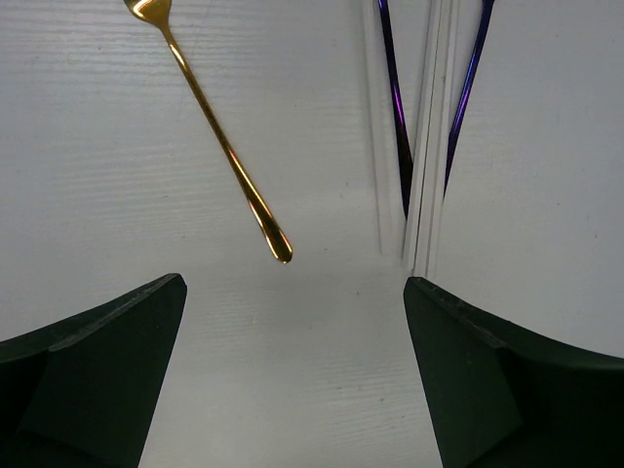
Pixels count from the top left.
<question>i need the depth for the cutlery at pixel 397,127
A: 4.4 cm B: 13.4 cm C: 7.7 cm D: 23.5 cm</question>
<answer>D</answer>
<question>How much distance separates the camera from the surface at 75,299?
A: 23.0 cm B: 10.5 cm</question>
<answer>A</answer>
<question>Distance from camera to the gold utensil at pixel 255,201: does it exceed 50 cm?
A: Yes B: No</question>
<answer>B</answer>
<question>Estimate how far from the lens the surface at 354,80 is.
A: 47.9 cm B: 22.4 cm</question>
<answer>B</answer>
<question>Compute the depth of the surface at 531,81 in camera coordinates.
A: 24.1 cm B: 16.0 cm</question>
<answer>A</answer>
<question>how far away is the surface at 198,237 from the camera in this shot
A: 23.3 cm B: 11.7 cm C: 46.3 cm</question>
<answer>A</answer>
